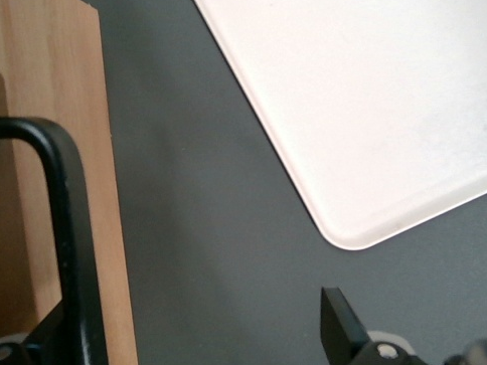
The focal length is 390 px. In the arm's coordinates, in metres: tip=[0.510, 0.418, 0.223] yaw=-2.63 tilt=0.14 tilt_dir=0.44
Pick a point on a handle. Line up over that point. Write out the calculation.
Handle: at (66, 223)
Going straight down, the gripper lands at: (252, 186)
Error right in the picture ≈ -0.033 m
Error up in the picture ≈ 0.039 m (as if seen from straight overhead; perspective puts the point's pixel below the landing spot)
Picture right, in the arm's axes = (cos(yaw), sin(yaw)) = (cos(-2.63), sin(-2.63)) = (-0.872, -0.490)
Picture up, in the arm's axes = (-sin(yaw), cos(yaw)) = (0.490, -0.872)
Move = error right × picture right + error up × picture up = -0.033 × (-0.872, -0.490) + 0.039 × (0.490, -0.872) = (0.048, -0.018) m
Goal = tip + move = (0.510, 0.418) + (0.048, -0.018) = (0.558, 0.400) m
Length of the move = √(0.048² + (-0.018)²) = 0.051 m
Lined up already (within 0.02 m)? 0.051 ≥ 0.02, so no
